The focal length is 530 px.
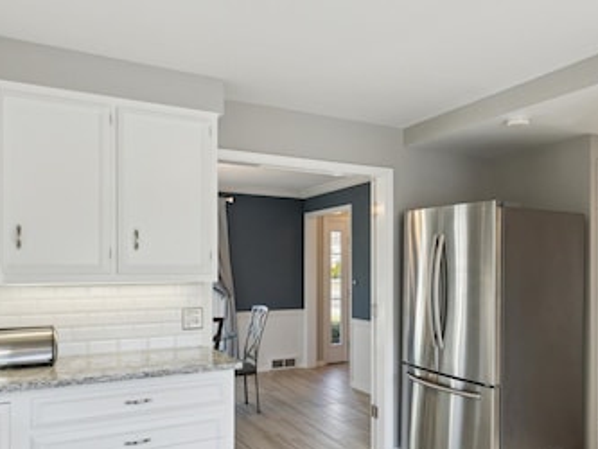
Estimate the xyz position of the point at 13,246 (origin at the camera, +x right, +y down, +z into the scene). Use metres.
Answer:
(-1.30, 0.12, 2.73)

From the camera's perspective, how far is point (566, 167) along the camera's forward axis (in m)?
3.64

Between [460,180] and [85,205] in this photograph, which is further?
[460,180]

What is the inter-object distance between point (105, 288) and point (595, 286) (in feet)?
10.0

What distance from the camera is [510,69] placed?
2821mm

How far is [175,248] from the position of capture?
119 inches

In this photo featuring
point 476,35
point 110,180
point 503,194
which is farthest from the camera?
point 503,194

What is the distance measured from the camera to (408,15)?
2301mm

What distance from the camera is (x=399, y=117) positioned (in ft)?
12.5

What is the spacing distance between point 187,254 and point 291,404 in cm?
298

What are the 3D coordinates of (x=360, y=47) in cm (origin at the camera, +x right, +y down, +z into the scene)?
(31, -85, 266)

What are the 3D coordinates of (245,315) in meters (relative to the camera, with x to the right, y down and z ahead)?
(-0.67, 1.21, 7.16)

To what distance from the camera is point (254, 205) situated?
748 centimetres

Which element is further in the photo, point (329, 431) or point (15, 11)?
point (329, 431)

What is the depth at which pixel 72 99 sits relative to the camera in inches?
113

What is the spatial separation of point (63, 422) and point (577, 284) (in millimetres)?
3051

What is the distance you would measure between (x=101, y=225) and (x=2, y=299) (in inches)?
24.2

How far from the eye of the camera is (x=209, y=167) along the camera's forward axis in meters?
3.13

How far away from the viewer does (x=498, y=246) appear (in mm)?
3055

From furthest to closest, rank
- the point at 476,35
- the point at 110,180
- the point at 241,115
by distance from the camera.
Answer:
the point at 241,115, the point at 110,180, the point at 476,35

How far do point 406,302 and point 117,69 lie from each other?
231 cm

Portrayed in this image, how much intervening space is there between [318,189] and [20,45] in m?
4.56
